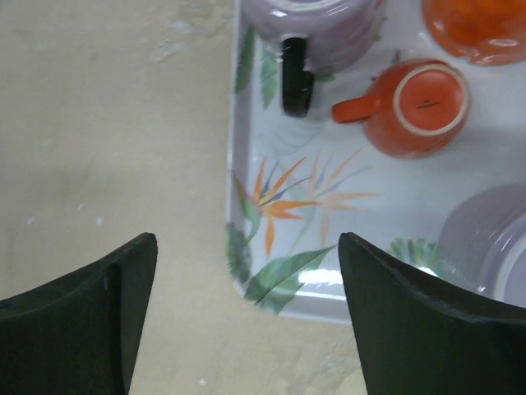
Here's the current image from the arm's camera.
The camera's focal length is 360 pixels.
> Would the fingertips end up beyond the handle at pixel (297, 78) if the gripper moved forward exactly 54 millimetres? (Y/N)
N
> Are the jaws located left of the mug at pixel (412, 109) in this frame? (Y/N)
Y
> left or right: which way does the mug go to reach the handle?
left
